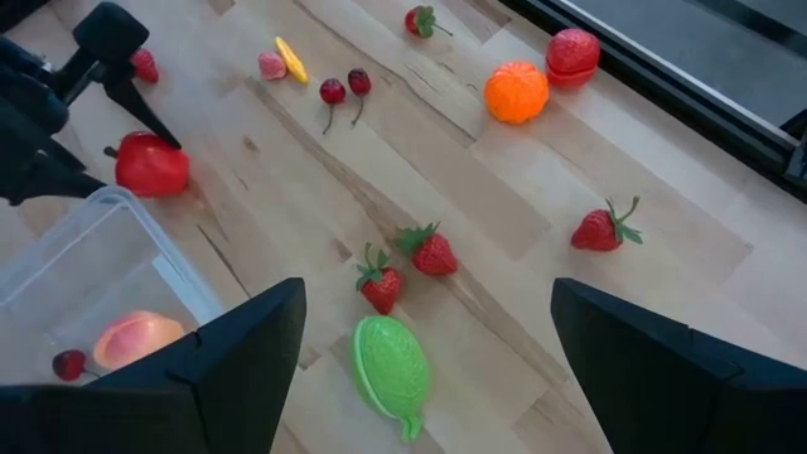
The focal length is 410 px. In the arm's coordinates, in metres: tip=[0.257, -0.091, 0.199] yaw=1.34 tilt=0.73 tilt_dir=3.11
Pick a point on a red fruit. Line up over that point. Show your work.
Red fruit: at (600, 232)
Going straight down, the gripper lands at: (464, 348)
Gap right in the image ≈ 0.101 m
Gap up in the image ≈ 0.077 m
Image right, in the arm's axes = (cos(yaw), sin(yaw)) = (cos(1.34), sin(1.34)) = (0.229, 0.973)
Image up, in the arm's axes = (-sin(yaw), cos(yaw)) = (-0.973, 0.229)
Move = gap right * image right + gap up * image up = 0.101 * (0.229, 0.973) + 0.077 * (-0.973, 0.229) = (-0.052, 0.116) m
New position = tip + move = (0.257, -0.091) + (-0.052, 0.116) = (0.205, 0.025) m
Length of the move = sqrt((-0.052)^2 + 0.116^2) = 0.127 m
Lined up already (within 0.02 m)? 0.127 >= 0.02, so no
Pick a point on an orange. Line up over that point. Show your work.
Orange: at (517, 87)
Going straight down, the gripper lands at: (464, 348)
Gap right in the image ≈ 0.052 m
Gap up in the image ≈ 0.199 m
Image right, in the arm's axes = (cos(yaw), sin(yaw)) = (cos(1.34), sin(1.34)) = (0.229, 0.973)
Image up, in the arm's axes = (-sin(yaw), cos(yaw)) = (-0.973, 0.229)
Move = gap right * image right + gap up * image up = 0.052 * (0.229, 0.973) + 0.199 * (-0.973, 0.229) = (-0.182, 0.096) m
New position = tip + move = (0.257, -0.091) + (-0.182, 0.096) = (0.075, 0.005) m
Length of the move = sqrt((-0.182)^2 + 0.096^2) = 0.206 m
Lined up already (within 0.02 m)? 0.206 >= 0.02, so no
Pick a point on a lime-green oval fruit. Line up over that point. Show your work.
Lime-green oval fruit: at (391, 365)
Going straight down, the gripper lands at: (464, 348)
Gap right in the image ≈ -0.047 m
Gap up in the image ≈ -0.013 m
Image right, in the arm's axes = (cos(yaw), sin(yaw)) = (cos(1.34), sin(1.34)) = (0.229, 0.973)
Image up, in the arm's axes = (-sin(yaw), cos(yaw)) = (-0.973, 0.229)
Move = gap right * image right + gap up * image up = -0.047 * (0.229, 0.973) + (-0.013) * (-0.973, 0.229) = (0.002, -0.049) m
New position = tip + move = (0.257, -0.091) + (0.002, -0.049) = (0.259, -0.140) m
Length of the move = sqrt(0.002^2 + (-0.049)^2) = 0.049 m
Lined up already (within 0.02 m)? 0.049 >= 0.02, so no
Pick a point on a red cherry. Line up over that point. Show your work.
Red cherry: at (71, 360)
Going straight down, the gripper lands at: (464, 348)
Gap right in the image ≈ -0.311 m
Gap up in the image ≈ -0.010 m
Image right, in the arm's axes = (cos(yaw), sin(yaw)) = (cos(1.34), sin(1.34)) = (0.229, 0.973)
Image up, in the arm's axes = (-sin(yaw), cos(yaw)) = (-0.973, 0.229)
Move = gap right * image right + gap up * image up = -0.311 * (0.229, 0.973) + (-0.010) * (-0.973, 0.229) = (-0.061, -0.305) m
New position = tip + move = (0.257, -0.091) + (-0.061, -0.305) = (0.196, -0.396) m
Length of the move = sqrt((-0.061)^2 + (-0.305)^2) = 0.311 m
Lined up already (within 0.02 m)? 0.311 >= 0.02, so no
